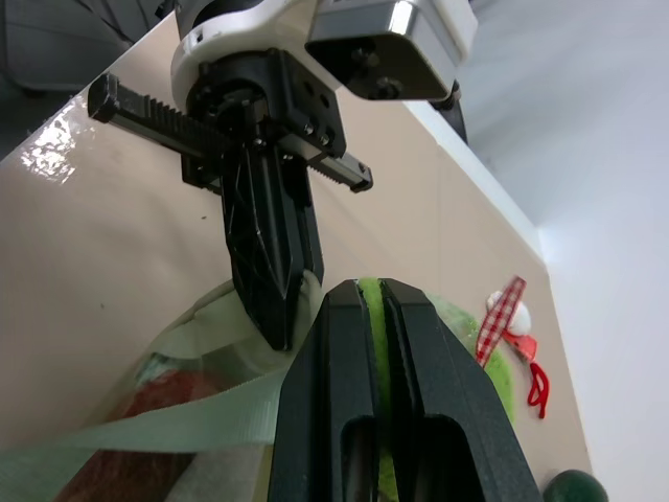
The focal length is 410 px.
<question>Depth reading at the spot at (333, 358)? (Unit: centimetres) Return JSON.</question>
<answer>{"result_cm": 6.7}</answer>
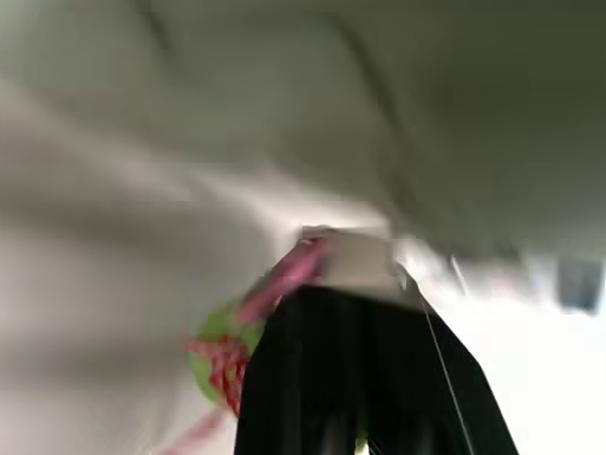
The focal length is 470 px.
<question>Depth reading at the spot at (358, 298)? (Unit: centimetres) Return JSON.</question>
<answer>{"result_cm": 7.4}</answer>
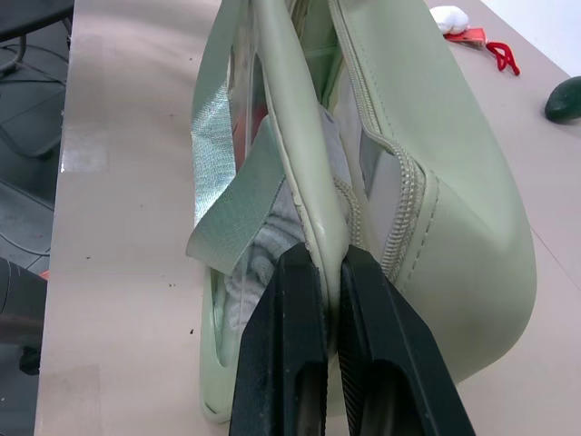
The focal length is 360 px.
<question>Depth reading at the spot at (377, 130)? (Unit: centimetres) Return JSON.</question>
<answer>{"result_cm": 10.7}</answer>
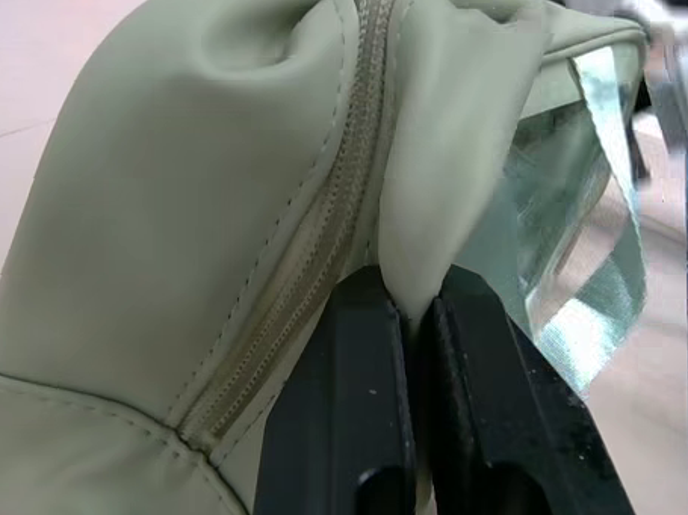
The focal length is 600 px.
<question>Depth reading at the spot at (224, 403)? (Unit: centimetres) Return JSON.</question>
<answer>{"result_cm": 10.6}</answer>
